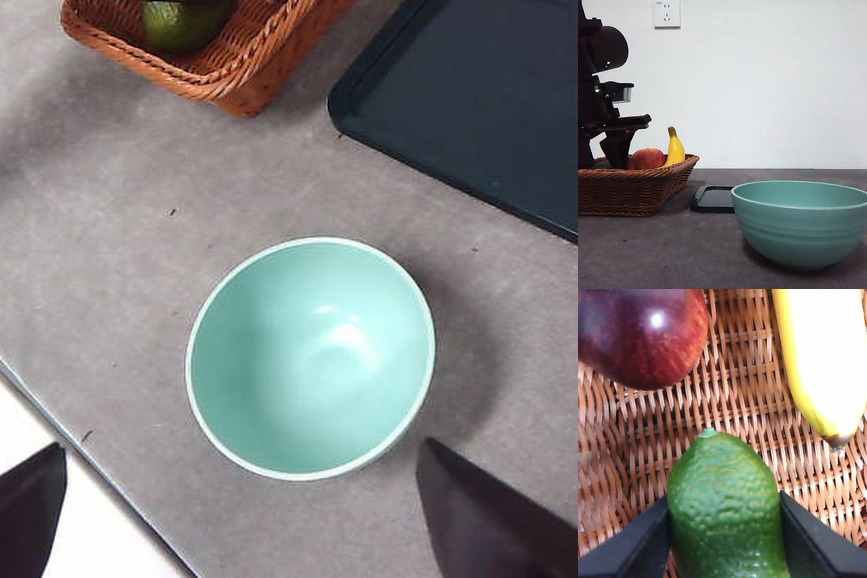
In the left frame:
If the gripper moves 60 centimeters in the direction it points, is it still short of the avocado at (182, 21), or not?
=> No
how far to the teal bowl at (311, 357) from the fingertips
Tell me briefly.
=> The gap from the gripper tips to the teal bowl at (311, 357) is around 228 millimeters.
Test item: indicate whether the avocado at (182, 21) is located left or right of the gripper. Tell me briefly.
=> Relative to the end effector, the avocado at (182, 21) falls on the left.
